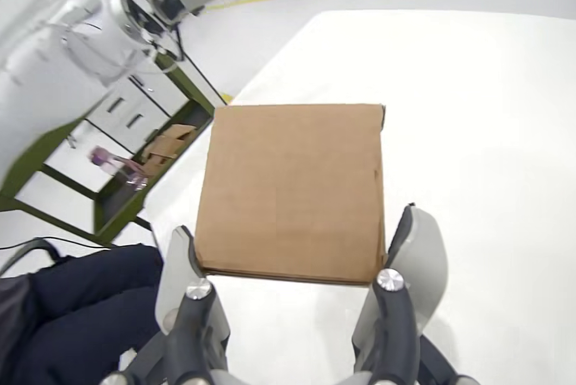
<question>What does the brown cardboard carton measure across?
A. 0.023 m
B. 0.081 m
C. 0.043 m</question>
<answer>B</answer>
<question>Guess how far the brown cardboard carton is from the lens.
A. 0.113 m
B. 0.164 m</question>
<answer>A</answer>
